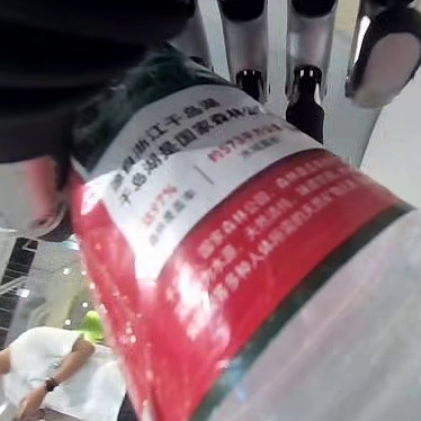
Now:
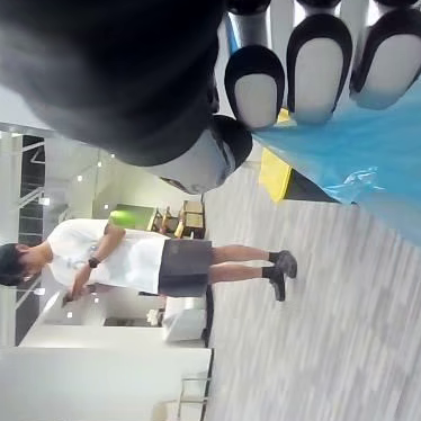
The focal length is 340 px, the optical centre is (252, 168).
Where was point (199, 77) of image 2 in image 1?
on the gripper
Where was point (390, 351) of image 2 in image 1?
out of view
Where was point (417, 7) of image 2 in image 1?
on the gripper
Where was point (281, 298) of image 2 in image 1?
out of view
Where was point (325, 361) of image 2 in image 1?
out of view
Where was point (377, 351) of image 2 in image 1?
out of view
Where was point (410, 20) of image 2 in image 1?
on the gripper
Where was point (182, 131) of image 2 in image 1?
on the gripper
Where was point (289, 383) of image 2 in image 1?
out of view
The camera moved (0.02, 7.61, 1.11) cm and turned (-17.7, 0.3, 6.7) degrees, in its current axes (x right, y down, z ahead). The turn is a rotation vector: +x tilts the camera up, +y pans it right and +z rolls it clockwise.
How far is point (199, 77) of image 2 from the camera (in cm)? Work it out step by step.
Match in image 1: it moves with the camera, so can't triangulate
Depth by eye ≈ 7.2 cm
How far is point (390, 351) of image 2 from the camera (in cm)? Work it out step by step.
Match in image 1: out of view, so can't triangulate
Depth by eye ≈ 113.0 cm
